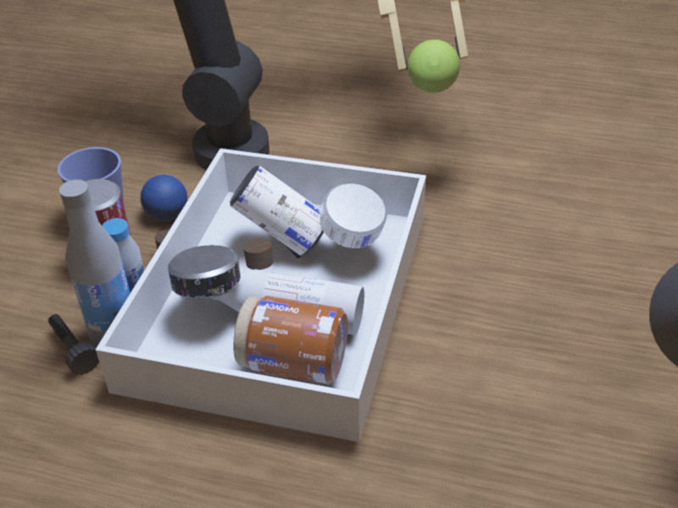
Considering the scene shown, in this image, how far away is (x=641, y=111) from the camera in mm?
1438

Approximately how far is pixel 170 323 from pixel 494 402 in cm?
41.1

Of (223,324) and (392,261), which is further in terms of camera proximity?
(392,261)

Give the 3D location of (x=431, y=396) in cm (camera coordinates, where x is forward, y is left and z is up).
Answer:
(99.8, -10.7, -16.4)

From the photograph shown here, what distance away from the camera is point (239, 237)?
1214mm

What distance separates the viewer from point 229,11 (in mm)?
1749

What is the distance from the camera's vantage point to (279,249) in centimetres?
119.3

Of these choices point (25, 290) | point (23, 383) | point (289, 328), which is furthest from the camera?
point (25, 290)

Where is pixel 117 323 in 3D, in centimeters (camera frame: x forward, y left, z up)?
(99.3, 25.4, -7.9)

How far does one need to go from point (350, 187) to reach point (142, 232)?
315 mm

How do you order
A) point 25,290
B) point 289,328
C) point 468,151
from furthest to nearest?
point 468,151
point 25,290
point 289,328

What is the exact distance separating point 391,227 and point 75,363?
46.7 cm

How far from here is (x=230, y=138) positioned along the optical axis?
1311mm

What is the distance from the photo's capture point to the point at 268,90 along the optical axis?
1516 millimetres

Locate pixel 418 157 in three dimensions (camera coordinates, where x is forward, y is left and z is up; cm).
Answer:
(135.5, -12.4, 15.2)

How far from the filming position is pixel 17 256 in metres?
1.20

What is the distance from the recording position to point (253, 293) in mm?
1054

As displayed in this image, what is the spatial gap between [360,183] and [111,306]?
397 millimetres

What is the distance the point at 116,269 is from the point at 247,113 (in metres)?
0.41

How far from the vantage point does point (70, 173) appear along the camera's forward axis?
120.6 centimetres

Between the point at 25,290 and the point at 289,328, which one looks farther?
the point at 25,290

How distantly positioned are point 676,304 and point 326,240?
1.734ft

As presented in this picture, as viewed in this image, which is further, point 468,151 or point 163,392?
point 468,151
